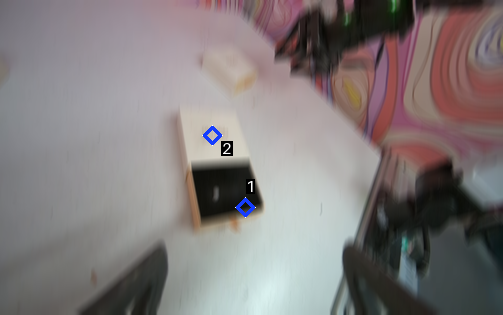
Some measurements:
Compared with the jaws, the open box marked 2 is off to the left.
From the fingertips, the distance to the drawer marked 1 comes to 0.134 meters.
